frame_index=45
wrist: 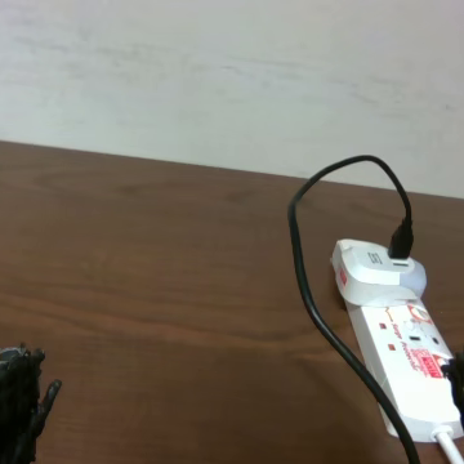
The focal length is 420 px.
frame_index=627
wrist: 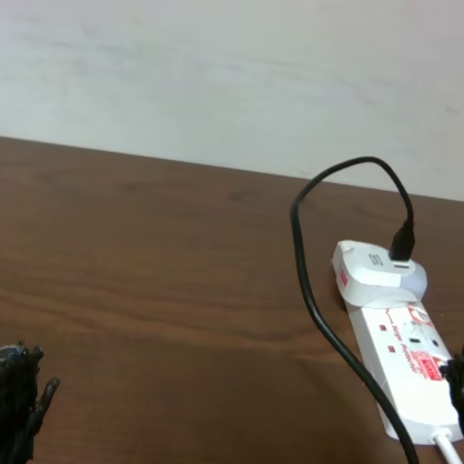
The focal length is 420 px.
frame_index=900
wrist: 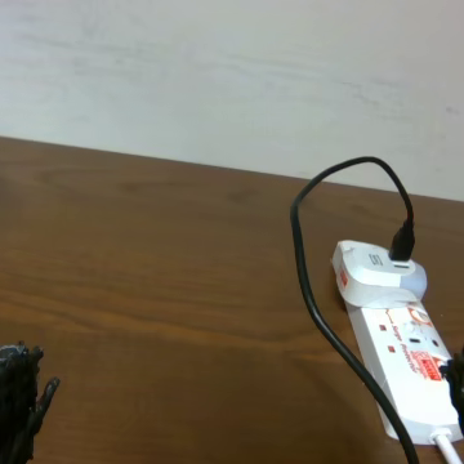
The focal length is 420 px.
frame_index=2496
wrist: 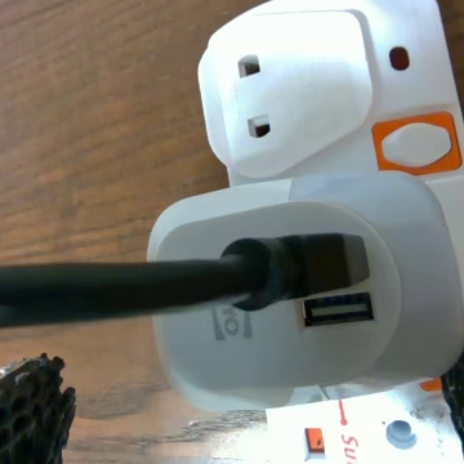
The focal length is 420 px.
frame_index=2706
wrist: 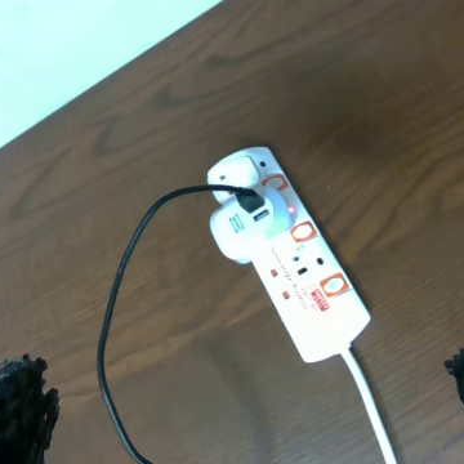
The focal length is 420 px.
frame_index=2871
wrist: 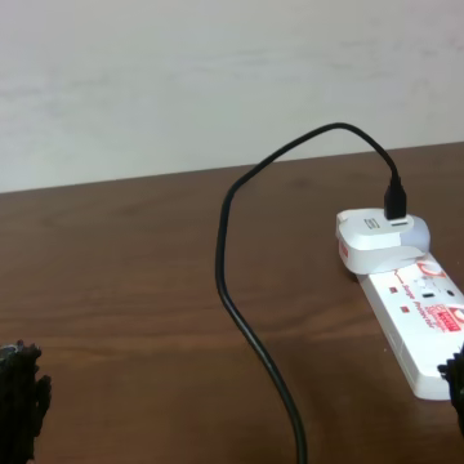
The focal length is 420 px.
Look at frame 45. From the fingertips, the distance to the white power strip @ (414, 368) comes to 24.5 centimetres.
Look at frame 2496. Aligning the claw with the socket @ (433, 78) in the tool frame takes 5.2 centimetres right and 6.2 centimetres up.
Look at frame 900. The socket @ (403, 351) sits 25.4 centimetres from the gripper's fingertips.
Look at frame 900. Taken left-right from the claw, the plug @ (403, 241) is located 13.6 centimetres right.
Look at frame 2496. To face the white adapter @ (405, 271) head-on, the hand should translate 3.2 centimetres right and 3.2 centimetres up.
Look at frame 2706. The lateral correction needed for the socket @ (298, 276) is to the right.
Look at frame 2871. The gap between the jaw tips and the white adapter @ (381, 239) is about 26.0 centimetres.
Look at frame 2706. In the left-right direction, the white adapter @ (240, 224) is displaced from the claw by 0.2 centimetres right.
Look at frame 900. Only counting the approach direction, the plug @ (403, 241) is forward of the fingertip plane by 23.7 centimetres.
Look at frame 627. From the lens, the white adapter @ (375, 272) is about 33.8 centimetres away.
